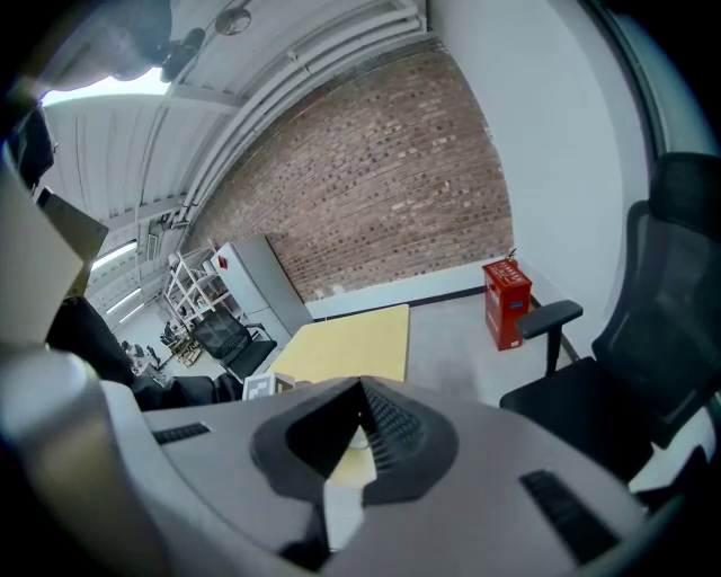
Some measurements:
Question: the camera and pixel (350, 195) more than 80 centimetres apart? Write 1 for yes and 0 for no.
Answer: 1

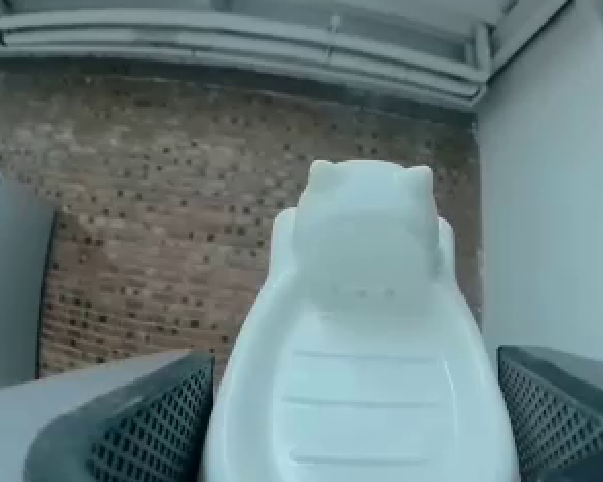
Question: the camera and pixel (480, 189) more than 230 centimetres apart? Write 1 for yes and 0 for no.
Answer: 0

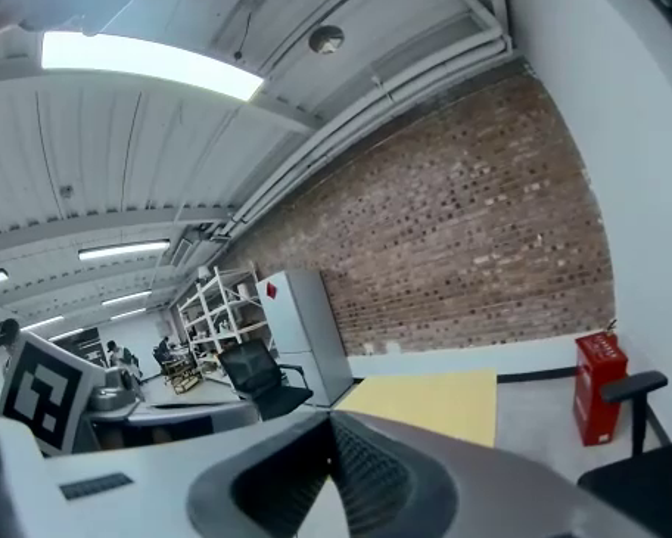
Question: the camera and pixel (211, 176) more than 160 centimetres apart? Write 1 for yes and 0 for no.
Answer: 1

